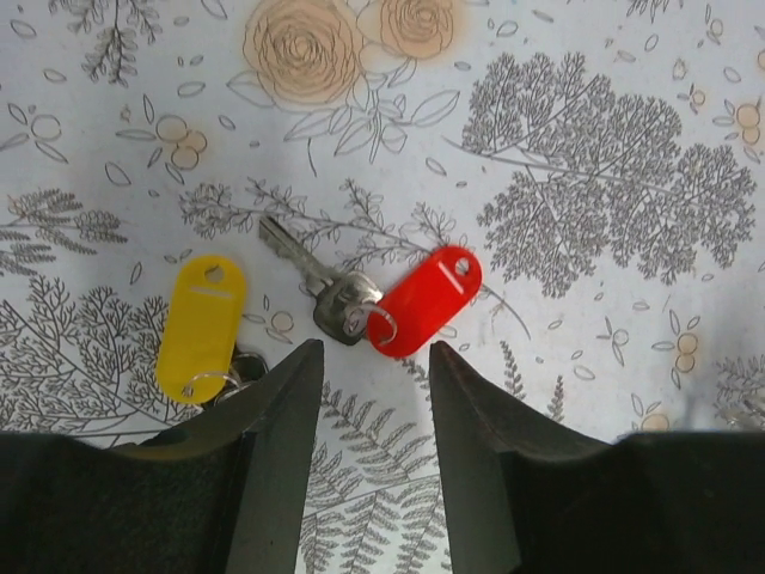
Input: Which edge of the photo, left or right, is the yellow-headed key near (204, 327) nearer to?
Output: left
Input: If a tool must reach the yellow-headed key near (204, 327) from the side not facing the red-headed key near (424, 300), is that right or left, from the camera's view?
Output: left
